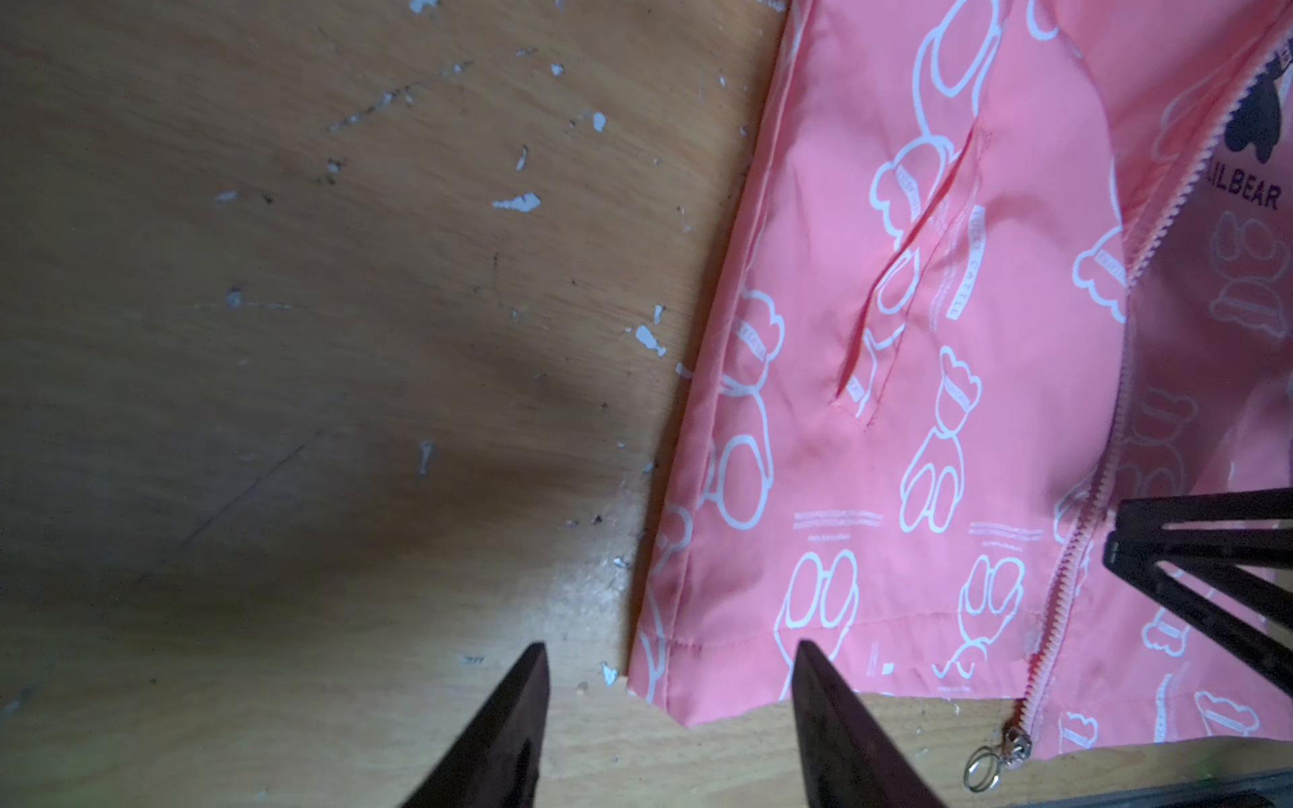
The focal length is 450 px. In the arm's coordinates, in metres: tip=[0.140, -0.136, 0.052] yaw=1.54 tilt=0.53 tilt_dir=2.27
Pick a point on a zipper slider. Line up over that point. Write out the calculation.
Zipper slider: at (985, 764)
Going straight down, the gripper lands at: (594, 566)
Gap right in the image ≈ 0.193 m
Gap up in the image ≈ -0.130 m
Image right, in the arm's axes = (cos(yaw), sin(yaw)) = (cos(1.54), sin(1.54)) = (0.031, 1.000)
Image up, in the arm's axes = (-sin(yaw), cos(yaw)) = (-1.000, 0.031)
Move = gap right × image right + gap up × image up = 0.193 × (0.031, 1.000) + (-0.130) × (-1.000, 0.031) = (0.136, 0.189) m
Target = tip + move = (0.140, -0.136) + (0.136, 0.189) = (0.276, 0.053) m
Distance to move = √(0.136² + 0.189²) = 0.233 m
Lined up to begin with (within 0.02 m)? 0.233 ≥ 0.02, so no
